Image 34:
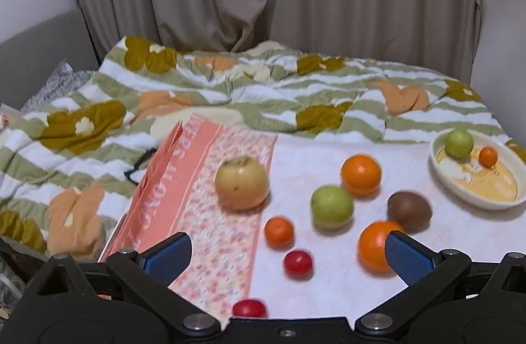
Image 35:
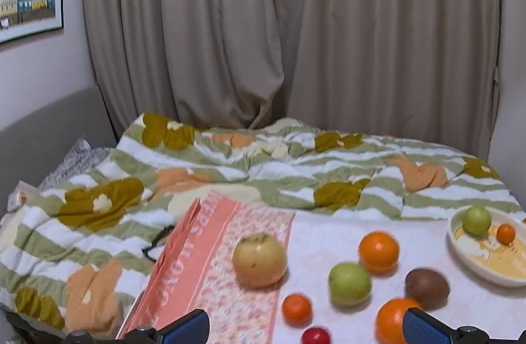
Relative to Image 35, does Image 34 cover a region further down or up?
down
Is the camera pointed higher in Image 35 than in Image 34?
yes
